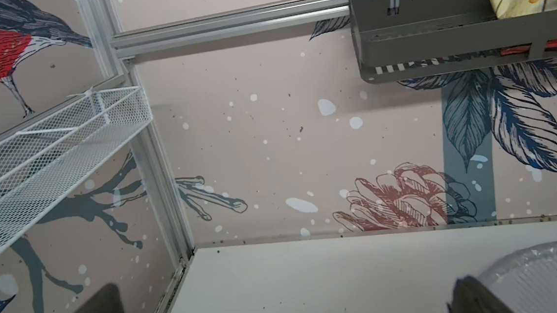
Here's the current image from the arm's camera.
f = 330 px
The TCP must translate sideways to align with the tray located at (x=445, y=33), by 18.7 cm right.
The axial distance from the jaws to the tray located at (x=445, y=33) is 30.9 cm.
